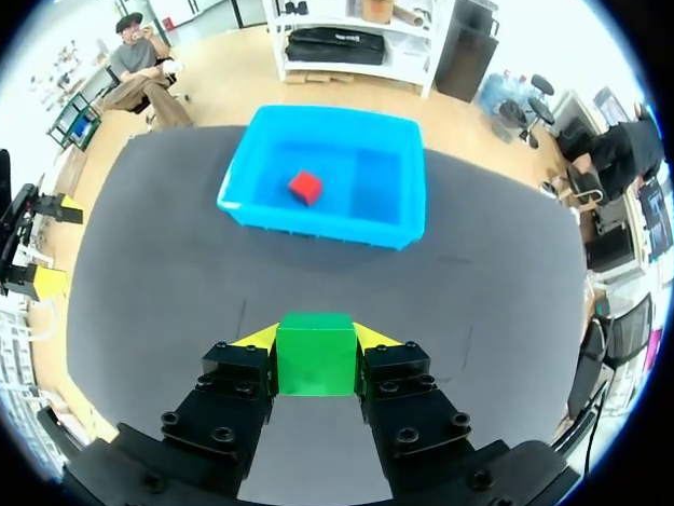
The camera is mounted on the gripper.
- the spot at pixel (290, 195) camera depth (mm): 303
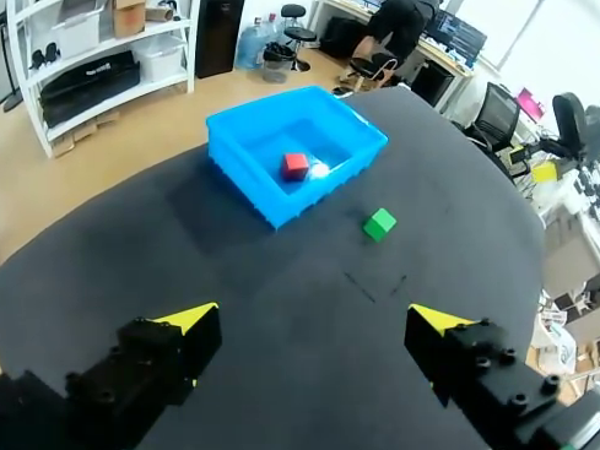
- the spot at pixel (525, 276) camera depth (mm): 406
